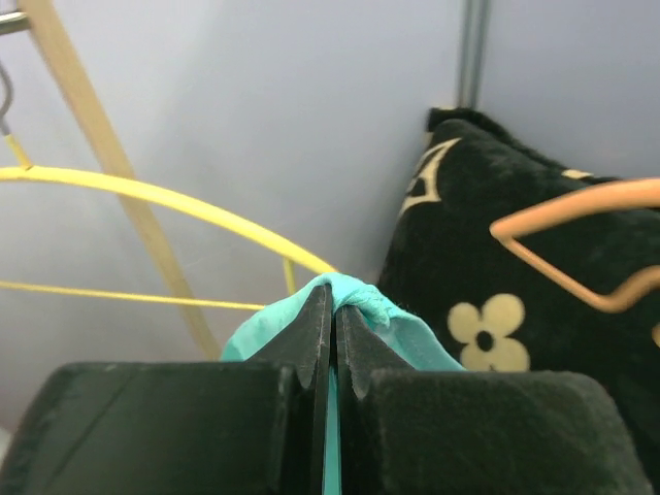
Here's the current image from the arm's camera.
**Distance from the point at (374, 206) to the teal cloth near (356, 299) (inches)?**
Roughly 22.8 inches.

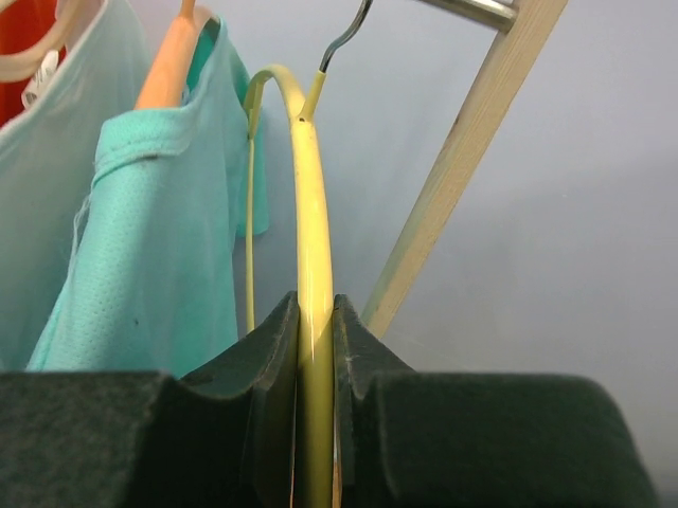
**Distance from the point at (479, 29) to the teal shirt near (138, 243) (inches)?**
Roughly 12.3 inches.

